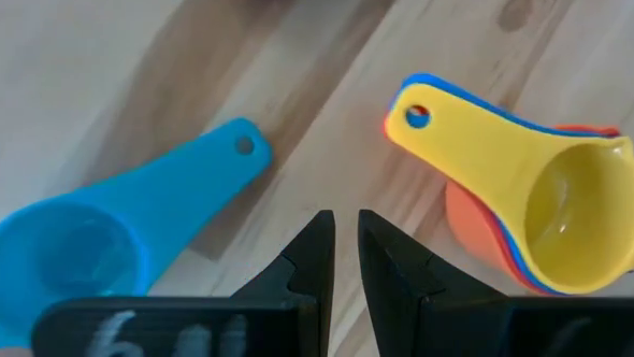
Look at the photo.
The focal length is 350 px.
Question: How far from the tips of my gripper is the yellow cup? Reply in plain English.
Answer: About 148 mm from the yellow cup.

